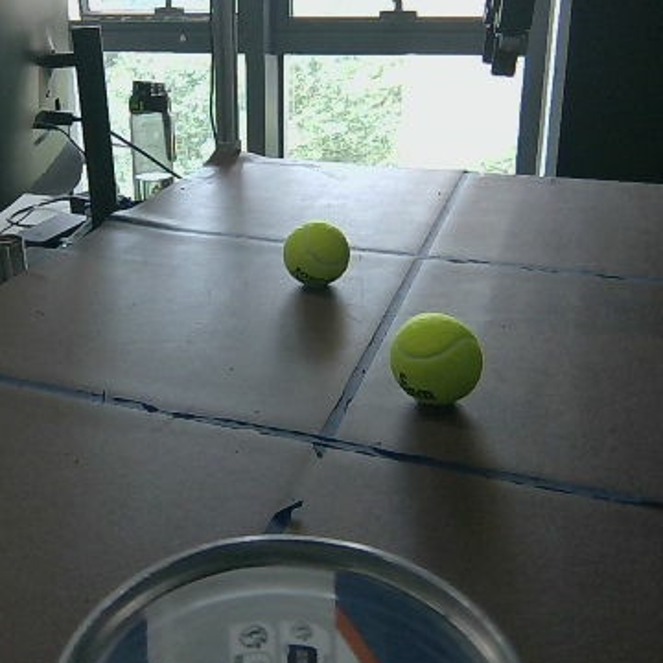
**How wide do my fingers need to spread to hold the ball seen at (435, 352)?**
roughly 0.064 meters

